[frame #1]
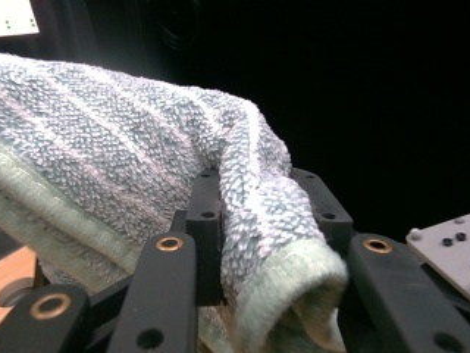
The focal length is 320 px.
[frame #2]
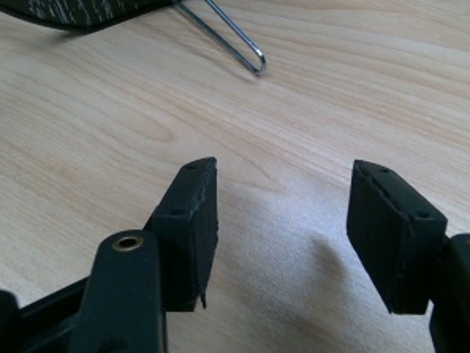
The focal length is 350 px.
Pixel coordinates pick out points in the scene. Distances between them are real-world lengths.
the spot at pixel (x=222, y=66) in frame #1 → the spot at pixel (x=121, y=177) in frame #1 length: 45 in
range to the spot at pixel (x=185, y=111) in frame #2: 6 in
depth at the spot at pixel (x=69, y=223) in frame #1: 4 in
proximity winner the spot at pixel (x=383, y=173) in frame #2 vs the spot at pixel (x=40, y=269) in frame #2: the spot at pixel (x=383, y=173) in frame #2
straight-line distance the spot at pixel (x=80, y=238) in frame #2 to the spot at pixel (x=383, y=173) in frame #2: 4 in
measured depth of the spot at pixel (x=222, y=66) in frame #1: 47 in
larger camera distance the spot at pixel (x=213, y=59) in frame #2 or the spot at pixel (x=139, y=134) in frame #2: the spot at pixel (x=213, y=59) in frame #2
